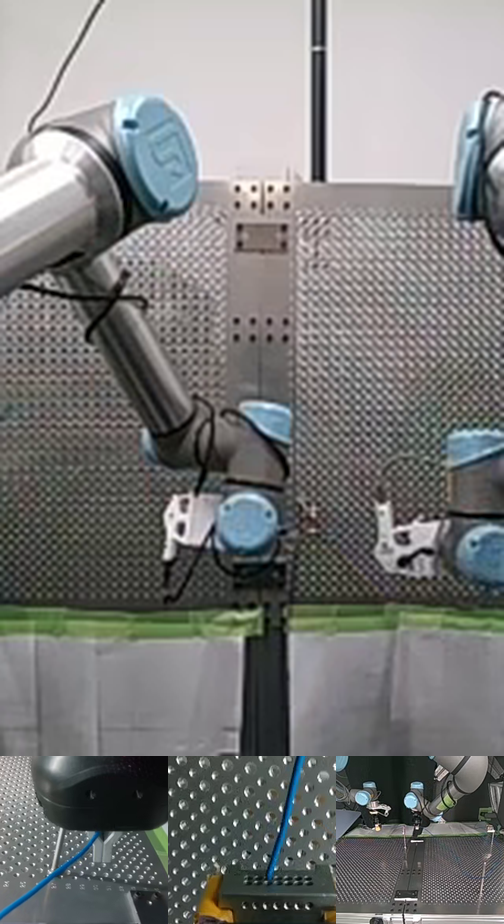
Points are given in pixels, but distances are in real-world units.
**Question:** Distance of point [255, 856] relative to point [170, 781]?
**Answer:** 0.10 m

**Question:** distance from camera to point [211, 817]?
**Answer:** 0.30 m

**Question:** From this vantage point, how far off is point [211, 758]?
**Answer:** 0.28 m

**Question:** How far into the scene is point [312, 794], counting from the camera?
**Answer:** 0.27 m

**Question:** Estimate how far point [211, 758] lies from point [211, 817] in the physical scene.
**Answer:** 0.05 m

